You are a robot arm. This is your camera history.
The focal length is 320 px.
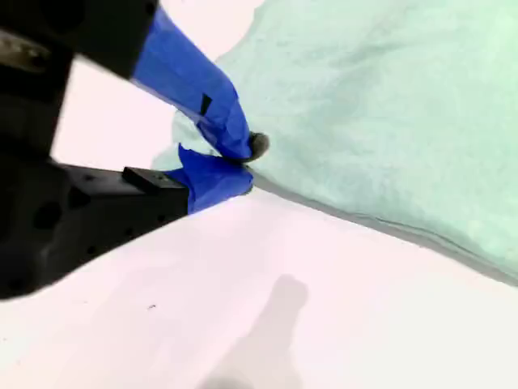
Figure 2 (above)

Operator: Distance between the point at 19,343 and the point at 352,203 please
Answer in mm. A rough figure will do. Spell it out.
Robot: Two hundred eleven millimetres.
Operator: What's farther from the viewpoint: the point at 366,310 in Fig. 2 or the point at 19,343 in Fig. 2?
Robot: The point at 19,343 in Fig. 2.
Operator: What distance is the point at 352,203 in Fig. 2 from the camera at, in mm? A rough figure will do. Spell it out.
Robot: One hundred forty-nine millimetres.
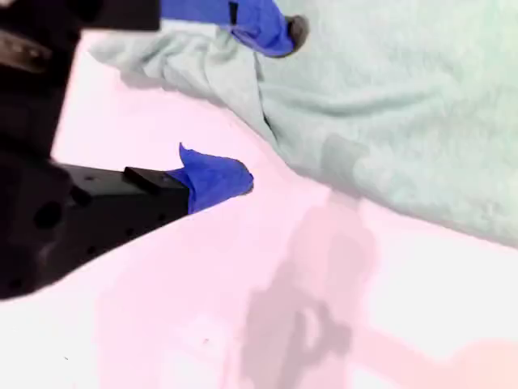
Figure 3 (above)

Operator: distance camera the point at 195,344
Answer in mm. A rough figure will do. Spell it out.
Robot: One hundred sixty-nine millimetres.
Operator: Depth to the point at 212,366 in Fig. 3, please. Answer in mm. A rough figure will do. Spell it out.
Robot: One hundred sixty-three millimetres.
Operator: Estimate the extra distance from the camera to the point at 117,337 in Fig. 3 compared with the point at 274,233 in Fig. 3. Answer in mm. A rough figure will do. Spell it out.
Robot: Forty millimetres.
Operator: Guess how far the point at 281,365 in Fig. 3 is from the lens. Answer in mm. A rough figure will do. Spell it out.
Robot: One hundred forty-six millimetres.
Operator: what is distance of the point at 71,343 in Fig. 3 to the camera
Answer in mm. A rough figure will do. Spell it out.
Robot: Two hundred eleven millimetres.
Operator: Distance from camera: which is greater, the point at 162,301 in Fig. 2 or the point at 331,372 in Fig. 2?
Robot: The point at 162,301 in Fig. 2.
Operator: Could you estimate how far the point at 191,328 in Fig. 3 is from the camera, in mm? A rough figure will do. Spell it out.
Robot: One hundred seventy-one millimetres.
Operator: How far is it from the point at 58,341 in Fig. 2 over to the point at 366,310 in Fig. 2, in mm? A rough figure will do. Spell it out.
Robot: One hundred seventy-two millimetres.
